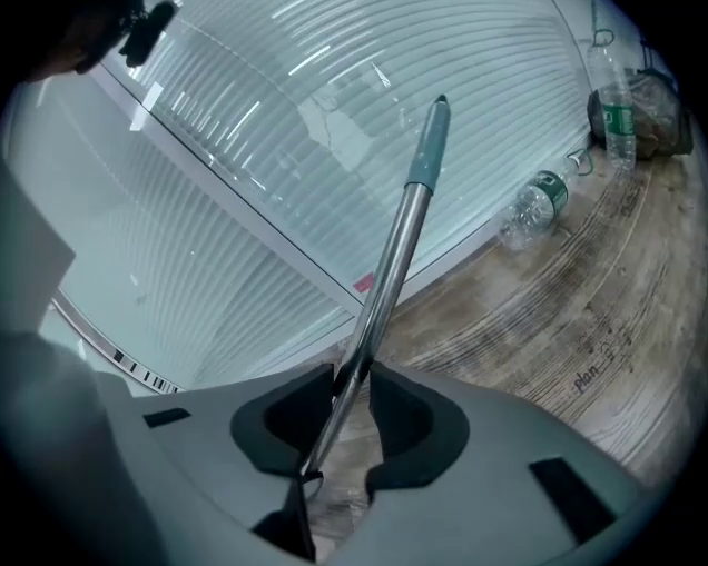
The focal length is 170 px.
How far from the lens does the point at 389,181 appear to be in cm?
24.9

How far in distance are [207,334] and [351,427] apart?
1.579 ft

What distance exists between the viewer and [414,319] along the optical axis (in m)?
0.33

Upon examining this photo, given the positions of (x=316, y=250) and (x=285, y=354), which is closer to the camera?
(x=316, y=250)

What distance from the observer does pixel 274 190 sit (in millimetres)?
237

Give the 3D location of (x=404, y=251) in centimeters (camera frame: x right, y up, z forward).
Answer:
(2.8, 1.7, 9.0)

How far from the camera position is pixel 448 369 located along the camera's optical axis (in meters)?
0.23

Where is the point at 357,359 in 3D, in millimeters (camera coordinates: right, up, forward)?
(2, -47, 97)

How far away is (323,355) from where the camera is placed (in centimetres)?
43.5

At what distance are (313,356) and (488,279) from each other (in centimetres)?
46.6

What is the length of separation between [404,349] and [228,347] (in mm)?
533

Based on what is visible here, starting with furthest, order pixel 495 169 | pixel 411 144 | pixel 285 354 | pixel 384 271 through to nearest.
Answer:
pixel 285 354 > pixel 495 169 > pixel 411 144 > pixel 384 271

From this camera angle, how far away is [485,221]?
28.1cm

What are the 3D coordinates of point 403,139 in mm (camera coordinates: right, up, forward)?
(77, 224, 209)

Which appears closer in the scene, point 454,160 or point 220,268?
point 454,160

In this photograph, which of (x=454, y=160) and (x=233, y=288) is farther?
(x=233, y=288)

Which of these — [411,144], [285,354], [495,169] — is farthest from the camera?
[285,354]

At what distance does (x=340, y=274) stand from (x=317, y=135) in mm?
244

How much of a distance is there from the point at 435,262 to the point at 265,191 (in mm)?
339

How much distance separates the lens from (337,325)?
0.41 meters

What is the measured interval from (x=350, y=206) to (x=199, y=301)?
1.410 feet

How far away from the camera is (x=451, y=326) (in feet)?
0.88

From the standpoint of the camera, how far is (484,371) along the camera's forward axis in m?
0.19
